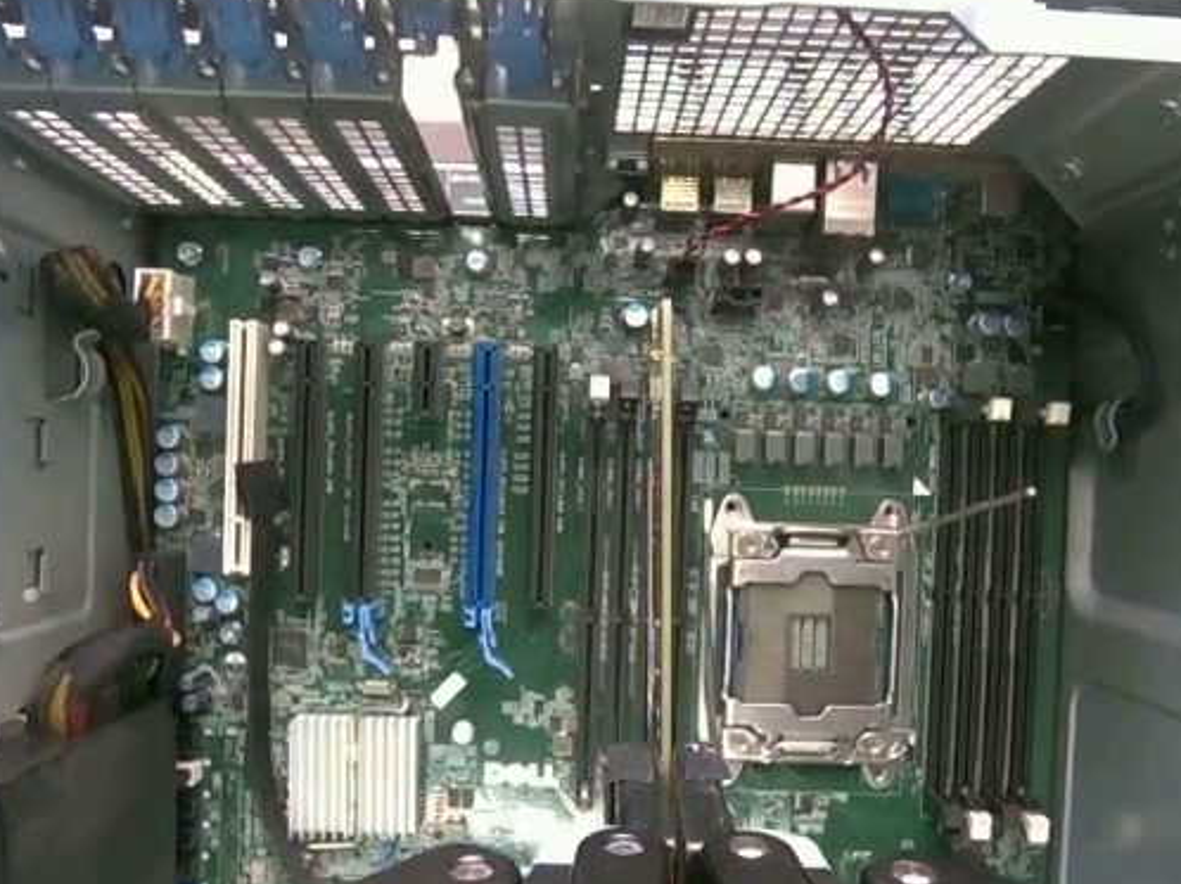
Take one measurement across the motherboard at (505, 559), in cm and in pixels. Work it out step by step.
Real size: about 30.8 cm
Opposite edges: (190, 581), (1058, 522)
Apparent size = sqrt((1058 - 190)^2 + (581 - 522)^2) = 870 px
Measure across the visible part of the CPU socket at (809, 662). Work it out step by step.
Real size: about 8.3 cm
Opposite edges: (809, 524), (809, 761)
Apparent size = 761 - 524 = 237 px
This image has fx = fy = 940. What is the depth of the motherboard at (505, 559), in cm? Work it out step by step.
Distance from the camera = focal length * real size / apparent size = 940 * 30.8 / 870 = 33.3 cm
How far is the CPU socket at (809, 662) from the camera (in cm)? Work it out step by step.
Distance from the camera = focal length * real size / apparent size = 940 * 8.3 / 237 = 32.9 cm
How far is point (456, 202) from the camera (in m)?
0.302
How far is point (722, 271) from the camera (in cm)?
32.5
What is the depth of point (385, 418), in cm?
32.7
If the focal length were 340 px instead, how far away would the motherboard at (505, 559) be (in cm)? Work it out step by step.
Distance from the camera = focal length * real size / apparent size = 340 * 30.8 / 870 = 12.0 cm
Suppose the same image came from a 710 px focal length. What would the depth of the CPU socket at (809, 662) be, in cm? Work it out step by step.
Distance from the camera = focal length * real size / apparent size = 710 * 8.3 / 237 = 24.9 cm
